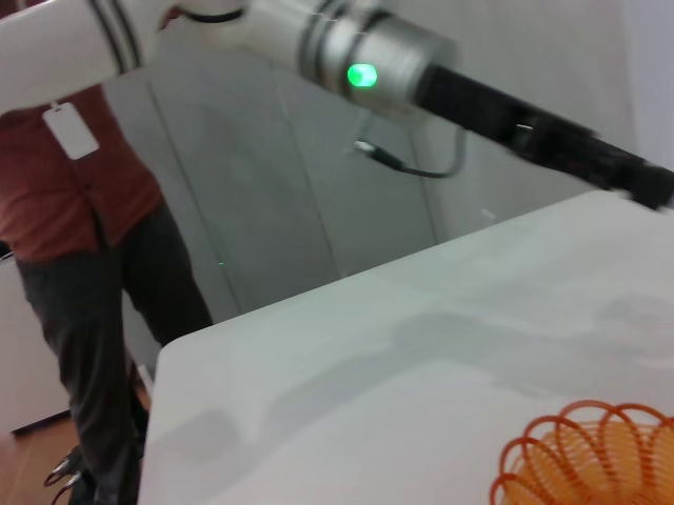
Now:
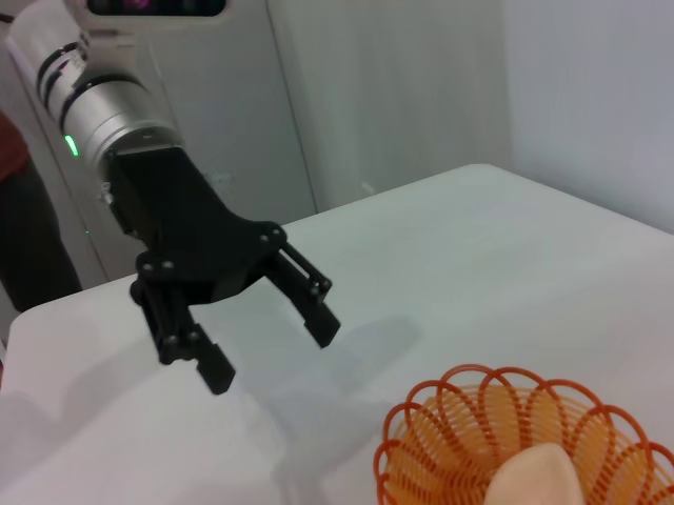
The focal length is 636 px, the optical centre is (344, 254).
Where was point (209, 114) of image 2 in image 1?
[329, 149]
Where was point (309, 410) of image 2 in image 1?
[428, 440]
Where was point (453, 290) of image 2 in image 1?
[573, 322]
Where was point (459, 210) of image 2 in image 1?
[580, 239]
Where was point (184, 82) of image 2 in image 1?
[306, 121]
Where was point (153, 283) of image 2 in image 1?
moved
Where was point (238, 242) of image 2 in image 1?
moved
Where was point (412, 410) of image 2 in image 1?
[529, 445]
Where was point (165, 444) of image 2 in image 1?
[295, 467]
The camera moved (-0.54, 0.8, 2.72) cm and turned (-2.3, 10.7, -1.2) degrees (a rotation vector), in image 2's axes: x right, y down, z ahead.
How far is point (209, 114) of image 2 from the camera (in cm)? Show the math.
Same point in image 1: (329, 149)
Lens distortion: small
With the camera's turn undone = (329, 149) rotated by (2.3, -10.7, 1.2) degrees = (210, 118)
Parallax in y = 118 - 114 = 4 px, too small to triangulate
Estimated depth ≈ 202.9 cm
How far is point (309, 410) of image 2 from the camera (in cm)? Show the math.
Same point in image 1: (428, 440)
Lens distortion: small
With the camera's turn undone = (428, 440) rotated by (2.3, -10.7, 1.2) degrees = (305, 412)
Parallax in x = 305 - 309 = -4 px, too small to triangulate
Estimated depth ≈ 47.0 cm
